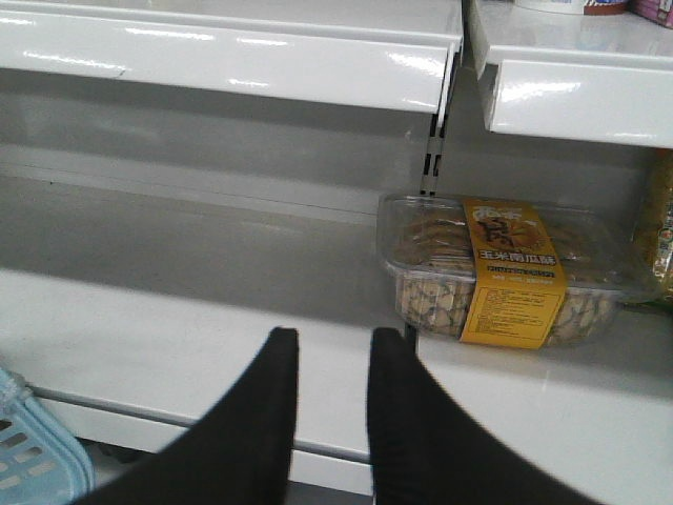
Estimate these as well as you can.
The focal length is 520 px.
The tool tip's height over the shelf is 0.253 m.
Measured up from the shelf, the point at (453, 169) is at 0.094 m.
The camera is 0.341 m above the shelf.
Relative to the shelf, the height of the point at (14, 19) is 0.294 m.
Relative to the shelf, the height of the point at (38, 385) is 0.000 m.
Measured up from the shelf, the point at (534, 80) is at 0.291 m.
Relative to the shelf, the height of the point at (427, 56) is 0.292 m.
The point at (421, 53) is 0.293 m above the shelf.
